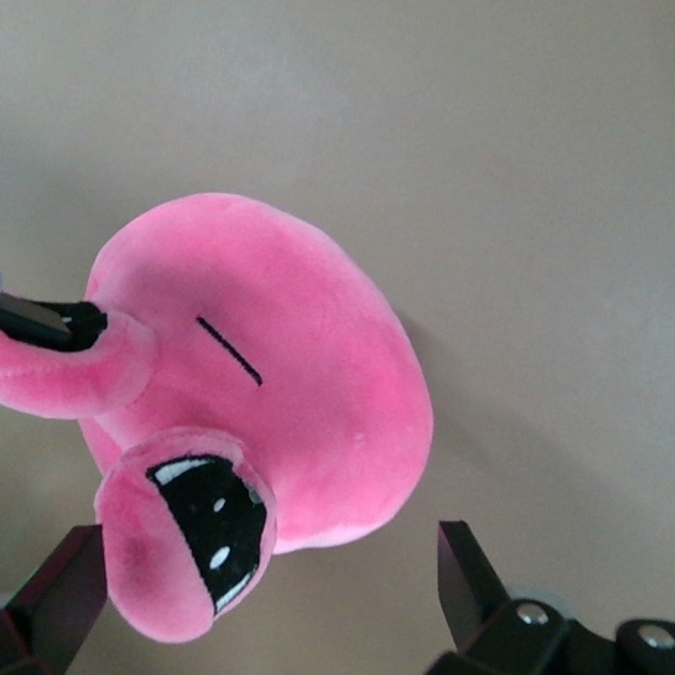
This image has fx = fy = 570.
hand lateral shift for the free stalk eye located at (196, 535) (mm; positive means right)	-25
